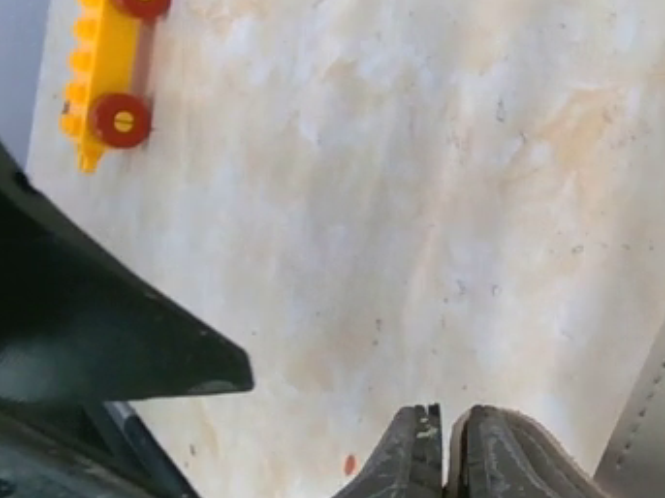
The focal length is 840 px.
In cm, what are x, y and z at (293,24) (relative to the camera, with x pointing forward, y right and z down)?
(32.3, -1.3, -8.2)

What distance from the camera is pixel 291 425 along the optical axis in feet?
0.961

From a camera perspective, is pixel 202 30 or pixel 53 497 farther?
pixel 202 30

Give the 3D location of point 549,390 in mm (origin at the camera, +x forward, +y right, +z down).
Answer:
(189, 51, 33)

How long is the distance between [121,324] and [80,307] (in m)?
0.012

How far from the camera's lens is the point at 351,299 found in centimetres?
26.8

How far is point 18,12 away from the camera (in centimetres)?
69.3

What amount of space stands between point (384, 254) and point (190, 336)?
0.061m

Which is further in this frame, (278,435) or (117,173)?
(117,173)

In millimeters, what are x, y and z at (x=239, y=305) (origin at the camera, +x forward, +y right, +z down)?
(338, -35, 22)

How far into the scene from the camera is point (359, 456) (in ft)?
0.836

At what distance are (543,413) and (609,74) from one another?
7.9 cm

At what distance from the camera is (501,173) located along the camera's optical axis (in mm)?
213

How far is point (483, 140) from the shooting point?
220mm

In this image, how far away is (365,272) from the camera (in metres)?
0.263

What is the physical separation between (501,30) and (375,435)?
0.397ft

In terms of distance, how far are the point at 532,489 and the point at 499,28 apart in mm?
151

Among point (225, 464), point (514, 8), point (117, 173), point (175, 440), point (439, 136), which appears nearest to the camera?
point (514, 8)

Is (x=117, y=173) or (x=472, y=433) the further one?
(x=117, y=173)

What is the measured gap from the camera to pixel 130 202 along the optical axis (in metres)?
0.462

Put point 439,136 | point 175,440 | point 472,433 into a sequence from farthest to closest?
point 175,440, point 439,136, point 472,433

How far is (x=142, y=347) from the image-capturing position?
24.4 centimetres

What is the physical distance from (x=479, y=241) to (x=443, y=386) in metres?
0.041
